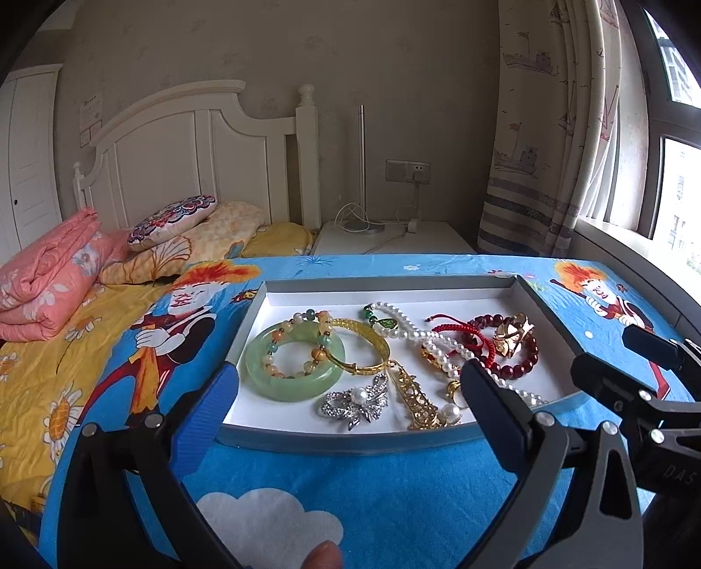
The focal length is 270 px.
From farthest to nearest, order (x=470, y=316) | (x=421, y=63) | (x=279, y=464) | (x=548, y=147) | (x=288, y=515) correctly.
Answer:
1. (x=421, y=63)
2. (x=548, y=147)
3. (x=470, y=316)
4. (x=279, y=464)
5. (x=288, y=515)

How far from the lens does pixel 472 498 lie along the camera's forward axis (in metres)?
0.11

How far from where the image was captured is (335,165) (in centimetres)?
96.5

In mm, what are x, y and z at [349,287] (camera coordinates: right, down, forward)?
(-1, -1, 278)

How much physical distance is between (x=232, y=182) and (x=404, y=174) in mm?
686

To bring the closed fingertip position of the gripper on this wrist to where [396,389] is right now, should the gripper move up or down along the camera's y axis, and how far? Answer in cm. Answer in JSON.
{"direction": "down", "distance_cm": 4.0}

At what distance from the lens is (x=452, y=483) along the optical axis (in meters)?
0.12

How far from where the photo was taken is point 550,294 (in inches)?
11.65

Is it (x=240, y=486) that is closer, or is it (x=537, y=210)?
(x=240, y=486)

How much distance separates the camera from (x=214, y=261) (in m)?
0.39

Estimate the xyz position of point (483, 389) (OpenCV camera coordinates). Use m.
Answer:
(0.050, 0.038, 0.088)

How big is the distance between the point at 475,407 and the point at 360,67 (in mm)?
1099

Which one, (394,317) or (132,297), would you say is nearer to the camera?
(394,317)

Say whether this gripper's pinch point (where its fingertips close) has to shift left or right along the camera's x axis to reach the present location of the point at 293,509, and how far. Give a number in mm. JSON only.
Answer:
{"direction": "left", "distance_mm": 32}

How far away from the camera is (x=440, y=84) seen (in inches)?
30.54

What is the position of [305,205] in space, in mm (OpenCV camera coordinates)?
(-171, -319, 1001)

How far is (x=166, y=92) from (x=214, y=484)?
133.1cm

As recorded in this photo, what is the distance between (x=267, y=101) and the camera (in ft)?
2.72

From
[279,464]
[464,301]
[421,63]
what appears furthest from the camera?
[421,63]

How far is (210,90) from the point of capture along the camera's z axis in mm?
754

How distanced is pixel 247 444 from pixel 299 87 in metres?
1.07

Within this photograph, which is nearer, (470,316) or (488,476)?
(488,476)

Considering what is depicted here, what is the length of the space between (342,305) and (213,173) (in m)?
0.99

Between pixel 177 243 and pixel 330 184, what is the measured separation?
0.61 meters

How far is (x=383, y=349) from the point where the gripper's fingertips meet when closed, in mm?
88

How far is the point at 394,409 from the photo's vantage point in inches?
6.83

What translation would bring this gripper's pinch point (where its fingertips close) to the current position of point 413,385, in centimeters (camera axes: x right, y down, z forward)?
(4.7, 3.6, 5.3)
